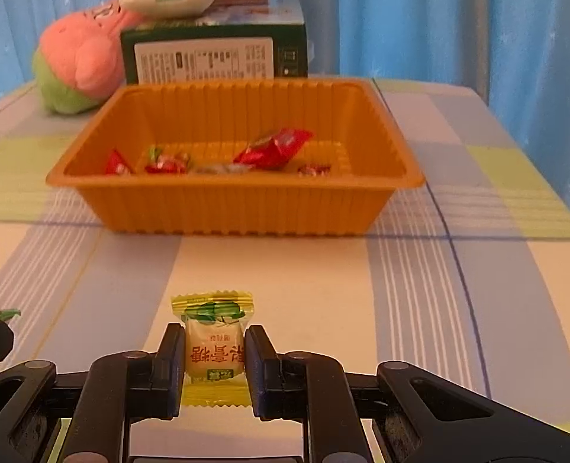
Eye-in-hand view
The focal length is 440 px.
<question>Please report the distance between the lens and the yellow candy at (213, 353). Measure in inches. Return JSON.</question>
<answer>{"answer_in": 5.4}</answer>
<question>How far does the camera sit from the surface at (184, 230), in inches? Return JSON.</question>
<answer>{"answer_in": 13.7}</answer>
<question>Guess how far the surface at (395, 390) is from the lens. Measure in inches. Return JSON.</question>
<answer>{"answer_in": 3.2}</answer>
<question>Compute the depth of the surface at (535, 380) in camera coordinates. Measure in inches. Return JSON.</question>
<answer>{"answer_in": 9.8}</answer>
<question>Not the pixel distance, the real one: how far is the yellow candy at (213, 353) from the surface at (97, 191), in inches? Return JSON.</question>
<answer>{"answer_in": 8.5}</answer>
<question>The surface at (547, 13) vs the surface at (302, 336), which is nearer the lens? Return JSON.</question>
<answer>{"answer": "surface at (302, 336)"}</answer>
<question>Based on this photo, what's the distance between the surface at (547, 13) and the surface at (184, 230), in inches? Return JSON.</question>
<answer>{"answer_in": 28.1}</answer>
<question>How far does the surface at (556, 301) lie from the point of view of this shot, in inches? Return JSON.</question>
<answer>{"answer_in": 11.9}</answer>
